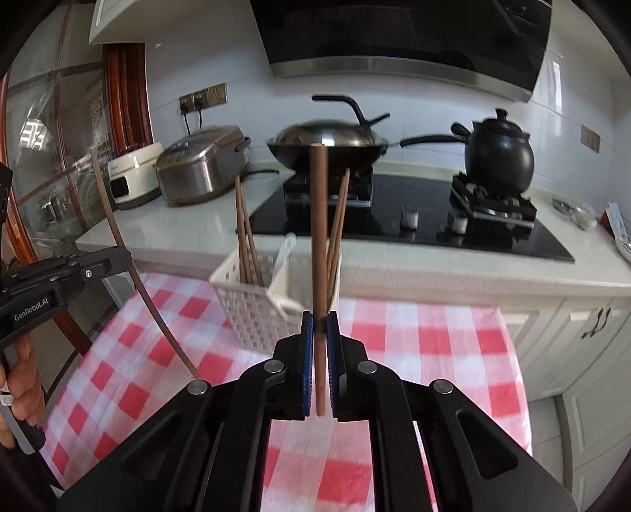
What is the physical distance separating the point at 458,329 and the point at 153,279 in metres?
0.694

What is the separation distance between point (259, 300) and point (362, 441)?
0.716ft

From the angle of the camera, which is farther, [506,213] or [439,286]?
[506,213]

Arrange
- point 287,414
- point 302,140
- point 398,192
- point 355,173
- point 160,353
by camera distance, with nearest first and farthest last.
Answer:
1. point 287,414
2. point 160,353
3. point 302,140
4. point 355,173
5. point 398,192

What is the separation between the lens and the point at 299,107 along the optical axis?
0.770m

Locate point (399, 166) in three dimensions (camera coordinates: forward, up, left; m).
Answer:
(0.807, 0.343, -0.300)

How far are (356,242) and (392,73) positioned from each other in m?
0.625

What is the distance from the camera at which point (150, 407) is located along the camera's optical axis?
0.258m

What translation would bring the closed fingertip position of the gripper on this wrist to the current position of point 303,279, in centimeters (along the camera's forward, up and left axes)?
(21.1, 1.0, 1.9)

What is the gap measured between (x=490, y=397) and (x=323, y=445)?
247 millimetres

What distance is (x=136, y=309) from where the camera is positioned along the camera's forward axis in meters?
0.438

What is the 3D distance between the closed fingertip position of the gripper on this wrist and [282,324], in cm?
17.1

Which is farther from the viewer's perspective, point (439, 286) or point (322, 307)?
point (439, 286)

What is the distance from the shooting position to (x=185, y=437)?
0.042 meters

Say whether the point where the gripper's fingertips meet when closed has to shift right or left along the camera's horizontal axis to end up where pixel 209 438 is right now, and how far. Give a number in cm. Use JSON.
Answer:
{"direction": "left", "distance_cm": 3.2}

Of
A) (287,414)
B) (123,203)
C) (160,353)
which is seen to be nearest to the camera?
(287,414)

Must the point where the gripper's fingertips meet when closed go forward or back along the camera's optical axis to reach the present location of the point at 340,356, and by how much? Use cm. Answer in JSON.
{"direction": "back", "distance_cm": 4.5}

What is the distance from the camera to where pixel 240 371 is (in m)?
0.330

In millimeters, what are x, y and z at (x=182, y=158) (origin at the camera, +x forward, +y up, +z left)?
(571, 290, 383)

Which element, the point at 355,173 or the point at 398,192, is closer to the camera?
the point at 355,173

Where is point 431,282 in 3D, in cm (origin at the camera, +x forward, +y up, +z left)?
(36.1, -3.5, -18.4)

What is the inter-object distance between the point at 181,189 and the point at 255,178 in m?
0.297

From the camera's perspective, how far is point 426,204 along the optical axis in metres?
0.557

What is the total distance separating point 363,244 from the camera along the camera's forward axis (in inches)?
16.64

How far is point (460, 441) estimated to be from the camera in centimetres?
4.0

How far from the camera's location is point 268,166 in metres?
0.915

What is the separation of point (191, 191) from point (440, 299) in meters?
0.695
